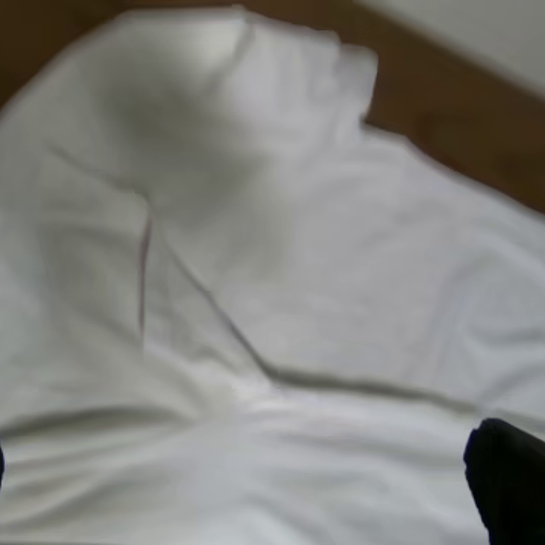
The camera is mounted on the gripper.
Q1. How far into the scene is the white cloth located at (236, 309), counting from the camera? (Unit: centimeters) Roughly is fine. Just the number.
A1. 33

